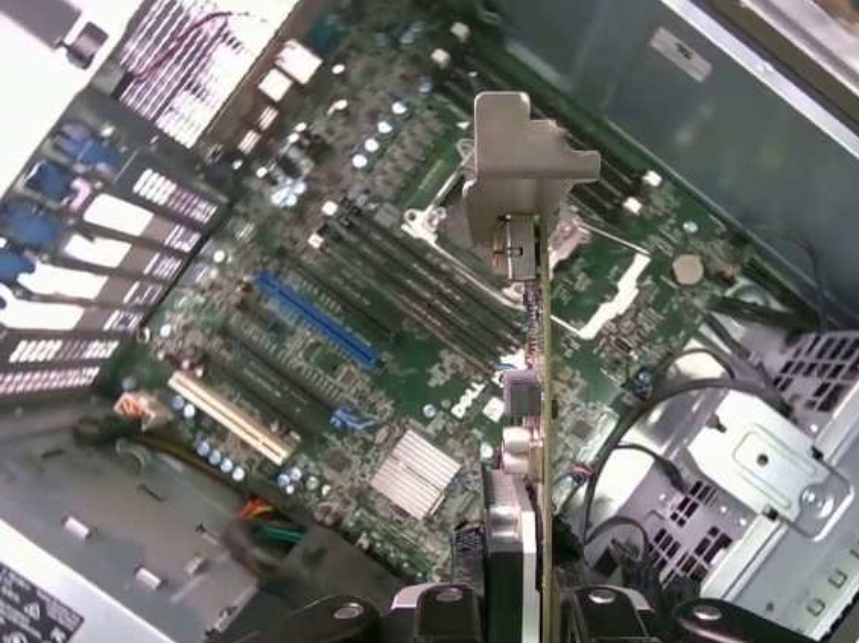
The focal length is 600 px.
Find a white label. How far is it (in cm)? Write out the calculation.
Pixel: (663, 43)
Edge pixels: (655, 35), (707, 75)
Span in pixels = √((707 - 655)² + (75 - 35)²) = 66 px
Actual span ≈ 3.0 cm
Depth = focal length × actual span / span in pixels = 600 × 3.0 / 66 = 27.3 cm
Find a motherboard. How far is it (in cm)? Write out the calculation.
Pixel: (326, 356)
Edge pixels: (246, 167), (599, 436)
Span in pixels = √((599 - 246)² + (436 - 167)²) = 444 px
Actual span ≈ 28.2 cm
Depth = focal length × actual span / span in pixels = 600 × 28.2 / 444 = 38.1 cm
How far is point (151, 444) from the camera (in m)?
0.362
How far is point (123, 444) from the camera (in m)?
0.338
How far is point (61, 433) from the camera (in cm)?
31.7
